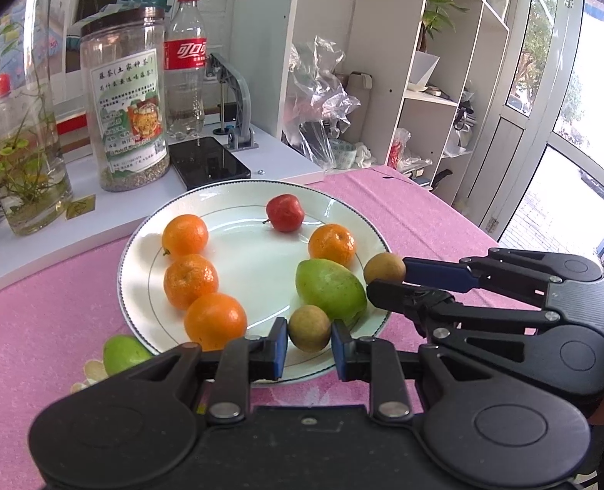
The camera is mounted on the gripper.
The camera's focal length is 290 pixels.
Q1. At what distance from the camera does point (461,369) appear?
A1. 0.074 metres

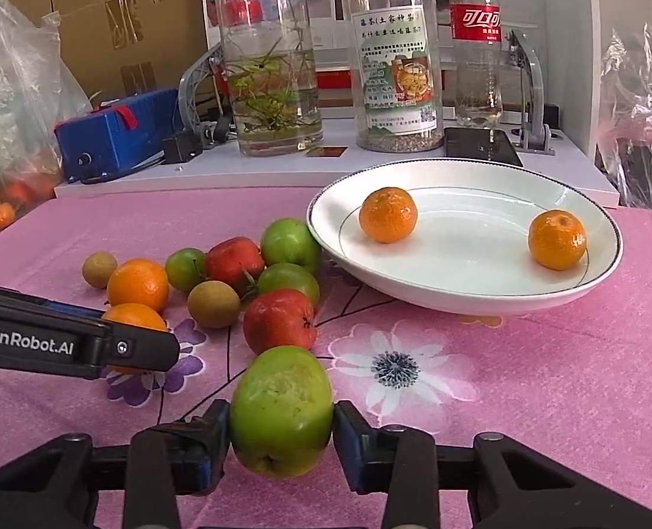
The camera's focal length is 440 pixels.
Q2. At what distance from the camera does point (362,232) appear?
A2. 0.293 metres

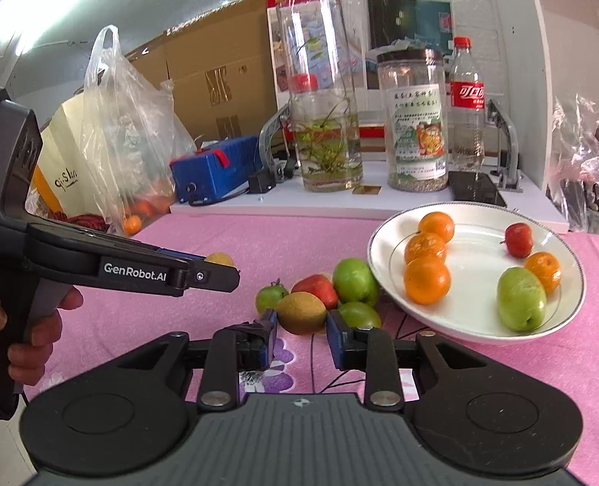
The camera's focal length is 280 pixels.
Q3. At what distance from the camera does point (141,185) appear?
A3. 0.451 metres

